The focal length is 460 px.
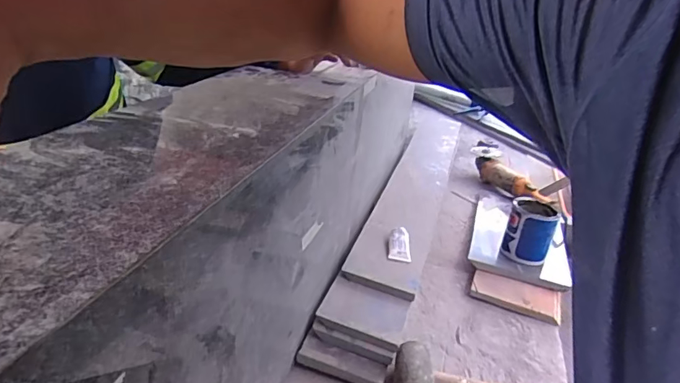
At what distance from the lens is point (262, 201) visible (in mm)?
474

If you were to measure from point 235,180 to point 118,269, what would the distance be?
14.7 cm

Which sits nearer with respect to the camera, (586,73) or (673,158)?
(673,158)

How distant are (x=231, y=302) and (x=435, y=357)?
50.7 cm

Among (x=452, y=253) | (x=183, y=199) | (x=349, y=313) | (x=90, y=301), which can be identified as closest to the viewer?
(x=90, y=301)

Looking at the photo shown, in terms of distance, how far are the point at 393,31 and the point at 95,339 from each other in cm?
25.9

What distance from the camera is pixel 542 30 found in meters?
0.239

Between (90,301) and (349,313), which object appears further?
(349,313)

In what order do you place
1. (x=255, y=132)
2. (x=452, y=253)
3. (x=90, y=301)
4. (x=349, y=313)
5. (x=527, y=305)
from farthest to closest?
(x=452, y=253)
(x=527, y=305)
(x=349, y=313)
(x=255, y=132)
(x=90, y=301)

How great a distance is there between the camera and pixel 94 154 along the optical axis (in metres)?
0.433

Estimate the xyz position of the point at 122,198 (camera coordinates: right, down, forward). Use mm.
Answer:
(-172, 5, 366)

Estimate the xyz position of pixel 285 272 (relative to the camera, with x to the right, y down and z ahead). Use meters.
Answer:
(-0.072, 0.107, 0.613)

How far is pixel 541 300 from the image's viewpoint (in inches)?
38.78

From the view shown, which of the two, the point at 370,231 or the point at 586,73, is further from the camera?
the point at 370,231

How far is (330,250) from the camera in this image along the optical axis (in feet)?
2.771

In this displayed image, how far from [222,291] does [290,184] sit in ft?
0.534

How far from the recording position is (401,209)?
1135mm

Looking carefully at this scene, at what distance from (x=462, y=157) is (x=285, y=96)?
3.810 ft

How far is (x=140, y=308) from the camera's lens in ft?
1.007

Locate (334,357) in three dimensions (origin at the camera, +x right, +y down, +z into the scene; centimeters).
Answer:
(-0.9, 27.5, 76.6)

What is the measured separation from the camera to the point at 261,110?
0.615 metres

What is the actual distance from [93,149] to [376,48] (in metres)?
0.301

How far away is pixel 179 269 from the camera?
1.125ft
